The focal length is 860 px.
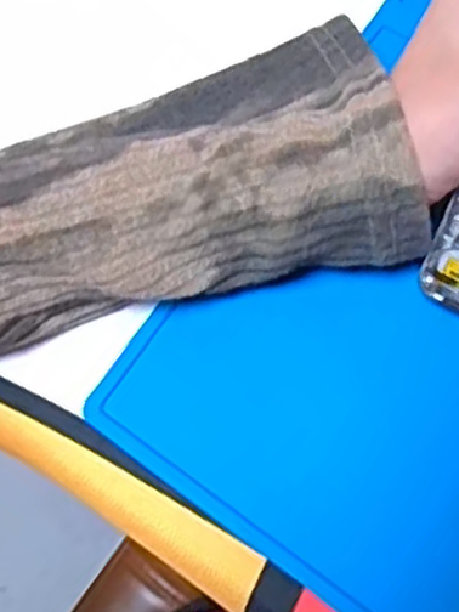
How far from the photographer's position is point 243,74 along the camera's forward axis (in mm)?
322

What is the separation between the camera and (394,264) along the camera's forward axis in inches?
11.33

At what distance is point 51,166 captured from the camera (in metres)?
0.280

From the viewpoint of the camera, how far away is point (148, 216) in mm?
278

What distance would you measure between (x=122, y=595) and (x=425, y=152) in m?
0.450

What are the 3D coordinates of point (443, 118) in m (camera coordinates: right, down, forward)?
(0.065, -0.057, 0.252)

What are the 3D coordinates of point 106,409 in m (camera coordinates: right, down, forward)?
(-0.041, 0.034, 0.315)

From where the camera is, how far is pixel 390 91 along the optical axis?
26.4cm

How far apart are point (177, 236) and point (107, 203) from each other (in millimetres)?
25

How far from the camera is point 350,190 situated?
0.873ft

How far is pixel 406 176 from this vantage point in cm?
25.9

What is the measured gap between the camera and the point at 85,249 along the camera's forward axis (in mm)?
280

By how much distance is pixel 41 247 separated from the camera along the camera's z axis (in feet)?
0.915

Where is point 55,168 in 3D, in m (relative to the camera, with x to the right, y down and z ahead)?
(-0.055, -0.045, 0.280)
